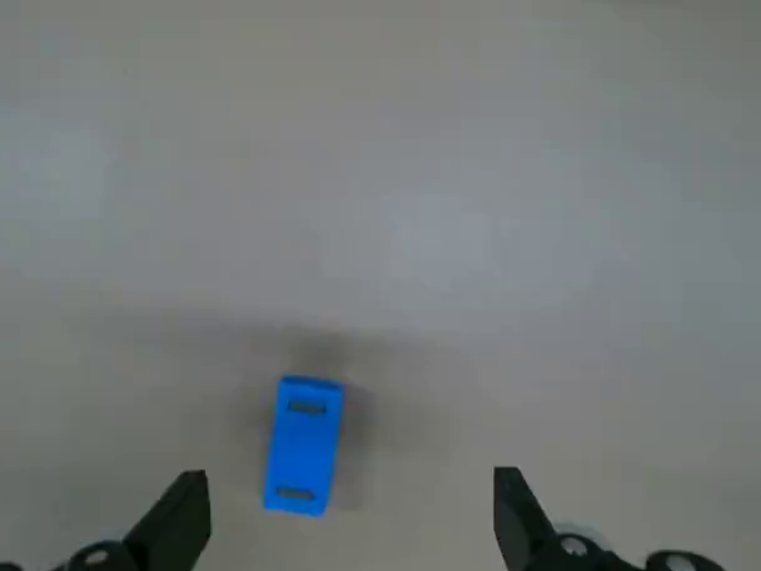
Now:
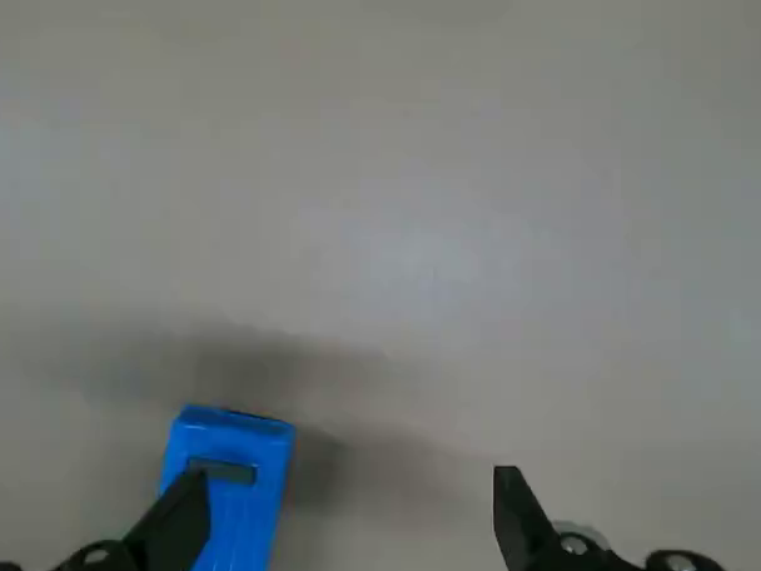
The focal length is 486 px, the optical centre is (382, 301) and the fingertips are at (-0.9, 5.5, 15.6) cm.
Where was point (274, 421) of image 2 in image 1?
[335, 382]
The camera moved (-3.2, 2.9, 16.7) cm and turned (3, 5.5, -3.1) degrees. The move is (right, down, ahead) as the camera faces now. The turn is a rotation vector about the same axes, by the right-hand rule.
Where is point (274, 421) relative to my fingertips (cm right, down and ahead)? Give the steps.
Match in image 1: (335, 382)
Lens distortion: small
Without the rotation = (335, 382) rotated by (-3, -5.5, 3.1) degrees = (281, 406)
Parallax in y = 406 − 421 = -15 px
Pixels from centre = 406 − 301 = 105 px
Depth = (focal length × move down − pixels from centre × move ahead) ÷ parallax = (486 × 2.9 − 105 × 16.7) ÷ (-15) = (1409.4 − 1753.5) ÷ (-15) = -344.1 ÷ (-15) = 22.9 cm
Right of the camera = (x − centre x) × depth ÷ focal length = (274 − 382) × 22.9 ÷ 486 = -5.1 cm
Down from the camera = (y − centre y) × depth ÷ focal length = (421 − 301) × 22.9 ÷ 486 = 5.7 cm
Offset = (right, down, depth) − fingertips = (-5.1, 5.7, 22.9) − (-0.9, 5.5, 15.6) = (-4.2, 0.2, 7.3) cm
Would the fingertips close on that exact spot? no
